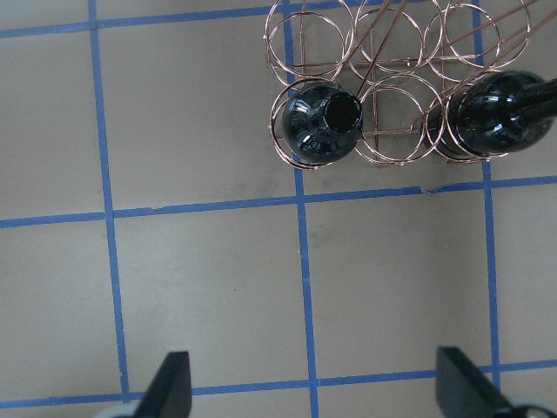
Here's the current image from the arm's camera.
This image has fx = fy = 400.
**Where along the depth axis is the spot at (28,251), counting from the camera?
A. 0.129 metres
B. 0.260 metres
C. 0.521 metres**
C.

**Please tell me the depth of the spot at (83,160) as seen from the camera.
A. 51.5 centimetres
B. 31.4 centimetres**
A.

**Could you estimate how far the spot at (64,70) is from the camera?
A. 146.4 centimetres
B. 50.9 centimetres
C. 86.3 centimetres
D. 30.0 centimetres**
B.

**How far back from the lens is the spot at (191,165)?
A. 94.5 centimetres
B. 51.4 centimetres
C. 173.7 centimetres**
B.

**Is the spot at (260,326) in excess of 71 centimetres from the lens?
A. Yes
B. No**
B.

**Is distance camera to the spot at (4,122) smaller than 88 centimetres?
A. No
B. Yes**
B.

